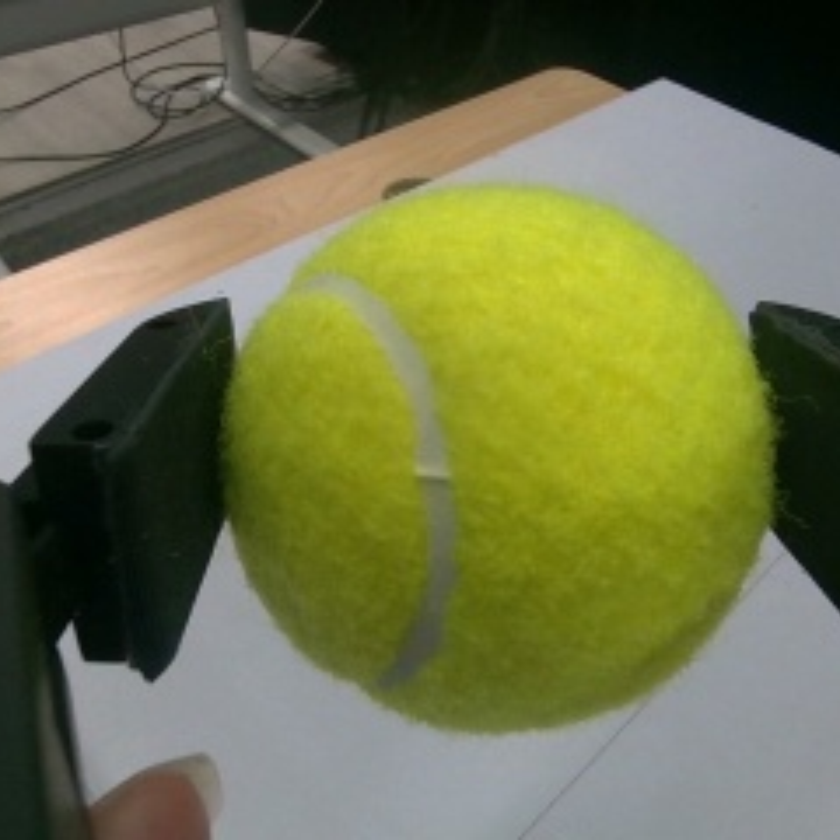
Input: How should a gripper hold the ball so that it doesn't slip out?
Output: Squeeze evenly from opposite sides
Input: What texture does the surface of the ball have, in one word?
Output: Fuzzy
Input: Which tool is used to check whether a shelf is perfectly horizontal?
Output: A spirit level
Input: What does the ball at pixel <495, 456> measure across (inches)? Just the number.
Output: 2.7
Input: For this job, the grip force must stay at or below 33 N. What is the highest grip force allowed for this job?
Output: 33 N
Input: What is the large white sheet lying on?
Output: The white sheet is lying on a wooden tabletop.
